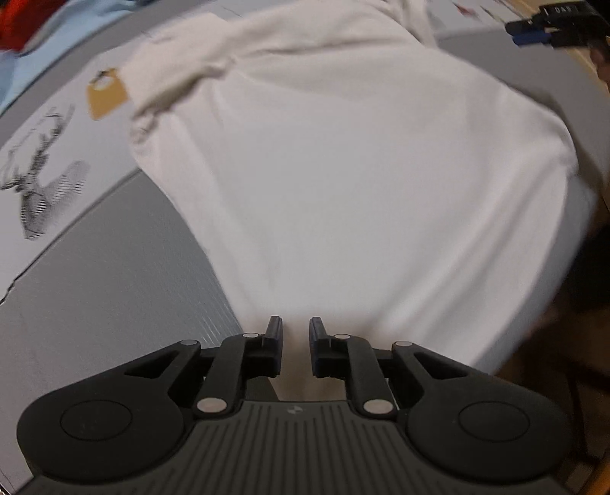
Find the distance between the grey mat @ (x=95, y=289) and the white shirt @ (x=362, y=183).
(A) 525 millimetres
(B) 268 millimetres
(B) 268 millimetres
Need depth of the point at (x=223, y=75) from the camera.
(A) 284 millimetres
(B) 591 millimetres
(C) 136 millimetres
(A) 284 millimetres
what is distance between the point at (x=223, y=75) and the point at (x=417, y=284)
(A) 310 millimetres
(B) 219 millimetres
(A) 310 millimetres
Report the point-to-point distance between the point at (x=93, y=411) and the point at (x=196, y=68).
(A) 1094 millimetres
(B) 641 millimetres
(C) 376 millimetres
(C) 376 millimetres
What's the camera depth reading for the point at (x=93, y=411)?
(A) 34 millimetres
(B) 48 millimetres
(B) 48 millimetres
